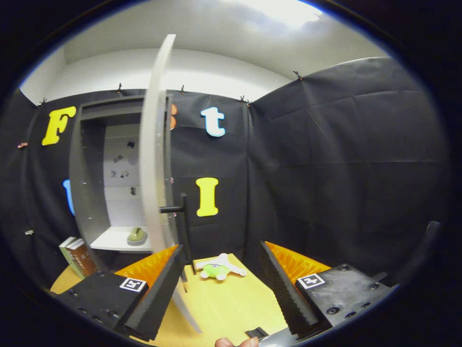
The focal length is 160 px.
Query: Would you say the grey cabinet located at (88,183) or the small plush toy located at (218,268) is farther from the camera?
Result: It would be the small plush toy.
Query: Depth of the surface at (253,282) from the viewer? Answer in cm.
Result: Somewhere near 55.2 cm.
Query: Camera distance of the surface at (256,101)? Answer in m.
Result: Roughly 1.120 m.
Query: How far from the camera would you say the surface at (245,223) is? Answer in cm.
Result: About 113.2 cm from the camera.
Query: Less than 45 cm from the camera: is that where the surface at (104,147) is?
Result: nope
